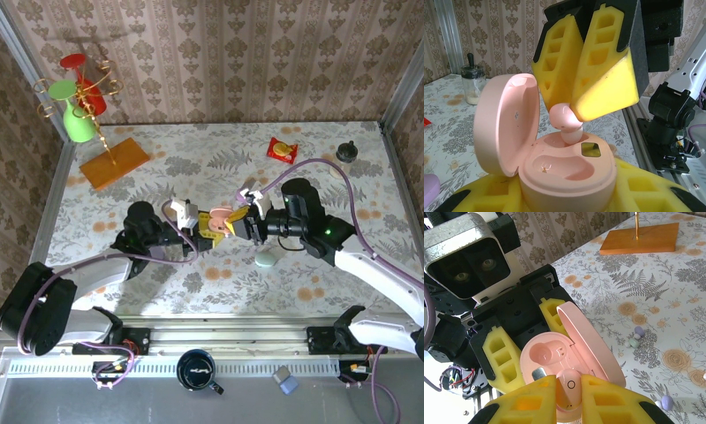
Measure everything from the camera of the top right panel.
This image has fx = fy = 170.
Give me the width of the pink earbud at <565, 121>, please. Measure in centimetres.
1.1
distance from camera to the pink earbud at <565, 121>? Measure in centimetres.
8.1
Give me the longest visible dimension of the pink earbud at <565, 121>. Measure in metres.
0.022
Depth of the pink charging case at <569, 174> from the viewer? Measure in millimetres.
67
